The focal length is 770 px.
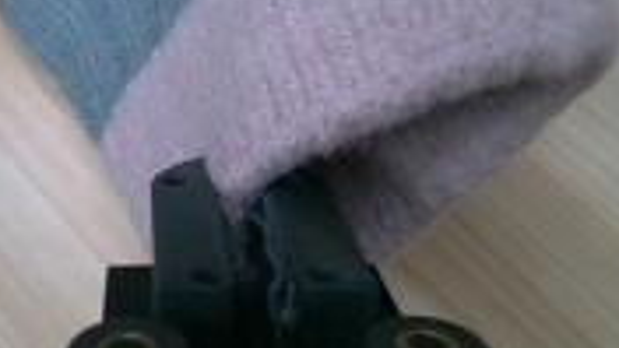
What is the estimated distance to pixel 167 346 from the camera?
0.230 feet

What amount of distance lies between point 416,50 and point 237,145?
26 mm

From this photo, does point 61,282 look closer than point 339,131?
No

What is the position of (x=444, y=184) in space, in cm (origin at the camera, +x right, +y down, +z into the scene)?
(1.9, 0.2, 11.7)

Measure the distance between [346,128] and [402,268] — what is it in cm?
6.0

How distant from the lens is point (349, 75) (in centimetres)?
9.9

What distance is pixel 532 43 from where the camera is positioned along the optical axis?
0.100 meters

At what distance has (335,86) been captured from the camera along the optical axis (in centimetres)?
9.9

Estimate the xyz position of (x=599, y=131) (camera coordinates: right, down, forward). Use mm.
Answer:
(51, -8, 149)

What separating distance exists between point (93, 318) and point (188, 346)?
97 mm

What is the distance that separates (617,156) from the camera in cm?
14.8

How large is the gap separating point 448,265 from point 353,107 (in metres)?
0.063

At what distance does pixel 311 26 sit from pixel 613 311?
0.080m

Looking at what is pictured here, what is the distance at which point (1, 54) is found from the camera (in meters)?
0.180

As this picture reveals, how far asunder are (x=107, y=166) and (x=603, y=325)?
0.339 feet

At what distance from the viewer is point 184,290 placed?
0.250 ft

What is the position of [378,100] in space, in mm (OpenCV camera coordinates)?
(8, -9, 98)

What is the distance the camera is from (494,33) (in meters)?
0.100

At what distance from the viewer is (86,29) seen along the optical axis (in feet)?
0.565

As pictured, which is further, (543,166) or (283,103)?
(543,166)
